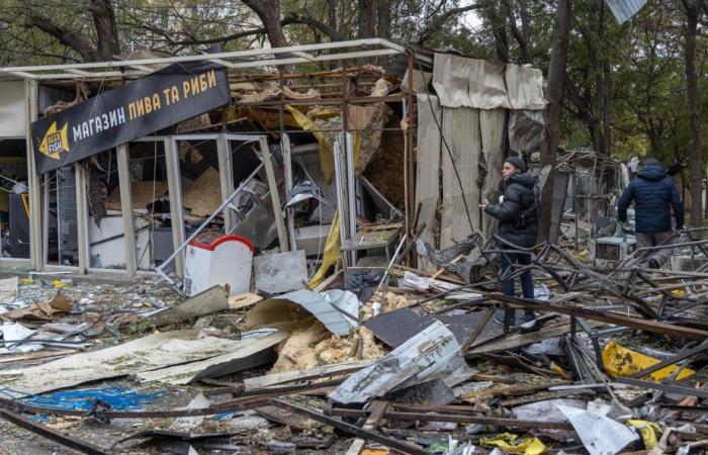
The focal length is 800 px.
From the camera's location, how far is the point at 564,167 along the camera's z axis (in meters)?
15.6

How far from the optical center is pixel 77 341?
873 cm

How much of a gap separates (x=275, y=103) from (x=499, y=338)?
607cm

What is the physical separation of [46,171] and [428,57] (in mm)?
6451

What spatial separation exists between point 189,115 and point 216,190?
4.51 feet

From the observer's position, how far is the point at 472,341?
6422 mm

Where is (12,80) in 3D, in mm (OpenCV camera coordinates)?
(-5437, -2344, 12766)

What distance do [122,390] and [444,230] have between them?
5395mm

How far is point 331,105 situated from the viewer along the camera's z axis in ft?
37.5

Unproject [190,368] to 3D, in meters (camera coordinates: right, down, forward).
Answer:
(-1.47, 1.27, 7.23)

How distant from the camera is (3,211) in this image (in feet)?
46.2

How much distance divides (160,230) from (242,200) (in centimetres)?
145

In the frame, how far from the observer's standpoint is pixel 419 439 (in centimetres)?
512

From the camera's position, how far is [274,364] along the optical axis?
7289mm

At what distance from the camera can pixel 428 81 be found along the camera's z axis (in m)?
10.7

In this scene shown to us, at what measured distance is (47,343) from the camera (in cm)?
859

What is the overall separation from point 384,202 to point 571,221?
649 centimetres

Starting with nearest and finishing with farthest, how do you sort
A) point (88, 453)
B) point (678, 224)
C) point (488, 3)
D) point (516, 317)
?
point (88, 453) < point (516, 317) < point (678, 224) < point (488, 3)

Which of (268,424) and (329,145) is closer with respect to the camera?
(268,424)

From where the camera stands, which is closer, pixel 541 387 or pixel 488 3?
pixel 541 387

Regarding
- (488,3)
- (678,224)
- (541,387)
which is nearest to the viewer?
(541,387)

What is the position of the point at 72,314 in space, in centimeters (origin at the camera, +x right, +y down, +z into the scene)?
(-355, 110, 1009)
